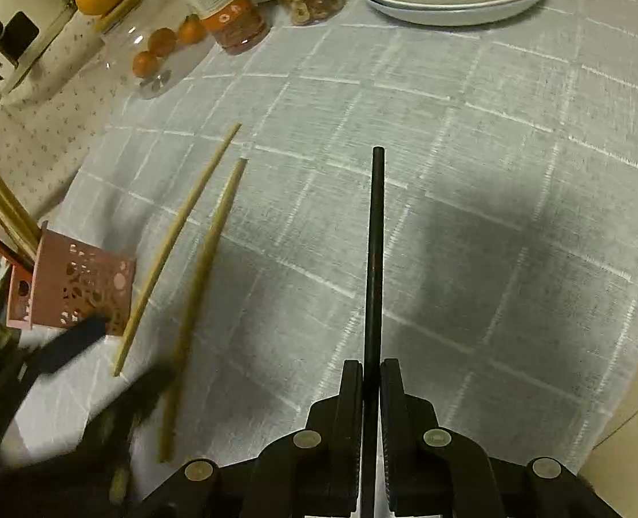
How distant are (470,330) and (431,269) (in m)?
0.039

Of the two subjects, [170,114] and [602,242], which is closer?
[602,242]

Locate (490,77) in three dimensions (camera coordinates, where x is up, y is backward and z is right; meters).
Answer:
(0.126, -0.196, 0.111)

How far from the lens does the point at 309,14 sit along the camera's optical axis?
0.903 ft

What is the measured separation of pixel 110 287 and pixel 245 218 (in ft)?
0.432

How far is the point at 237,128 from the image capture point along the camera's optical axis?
0.895 ft

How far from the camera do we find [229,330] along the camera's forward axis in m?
0.220

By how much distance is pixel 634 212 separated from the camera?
0.136 meters

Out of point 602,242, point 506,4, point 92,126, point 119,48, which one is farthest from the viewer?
point 92,126

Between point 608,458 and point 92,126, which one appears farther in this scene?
point 92,126

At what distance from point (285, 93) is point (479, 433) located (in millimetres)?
272

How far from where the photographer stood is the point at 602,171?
150mm

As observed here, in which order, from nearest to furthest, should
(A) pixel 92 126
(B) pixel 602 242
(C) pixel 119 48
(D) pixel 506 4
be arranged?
(B) pixel 602 242 < (D) pixel 506 4 < (C) pixel 119 48 < (A) pixel 92 126

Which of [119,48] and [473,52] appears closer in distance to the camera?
[473,52]

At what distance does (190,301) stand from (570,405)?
243 millimetres

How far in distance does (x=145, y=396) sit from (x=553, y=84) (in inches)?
11.51

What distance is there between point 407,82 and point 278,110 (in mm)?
100

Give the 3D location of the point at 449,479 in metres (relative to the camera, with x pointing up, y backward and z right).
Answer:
(-0.047, -0.060, 0.026)

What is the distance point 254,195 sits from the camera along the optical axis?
0.243 meters

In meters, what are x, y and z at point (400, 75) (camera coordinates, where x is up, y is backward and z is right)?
(0.134, -0.225, 0.054)

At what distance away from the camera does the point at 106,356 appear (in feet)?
0.890

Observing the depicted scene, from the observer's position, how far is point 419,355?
0.555 feet

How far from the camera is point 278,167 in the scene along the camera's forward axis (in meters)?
0.241
